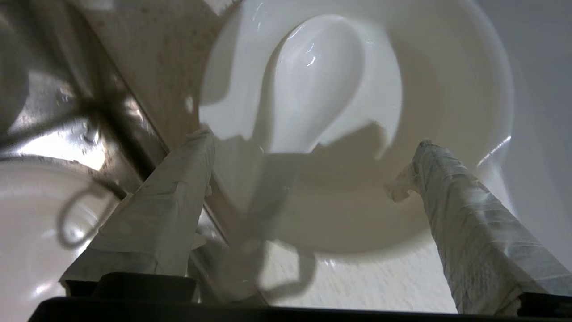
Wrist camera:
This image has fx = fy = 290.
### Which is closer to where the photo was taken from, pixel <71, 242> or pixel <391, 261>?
I'd say pixel <391, 261>.

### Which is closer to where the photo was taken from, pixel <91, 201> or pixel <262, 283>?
I'd say pixel <262, 283>.

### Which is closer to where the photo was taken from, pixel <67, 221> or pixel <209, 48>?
I'd say pixel <209, 48>.

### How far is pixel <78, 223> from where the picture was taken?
Estimated at 0.305 meters.

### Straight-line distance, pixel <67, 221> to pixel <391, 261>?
That's roughly 0.320 meters.

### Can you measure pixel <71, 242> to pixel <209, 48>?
The distance is about 0.274 meters.

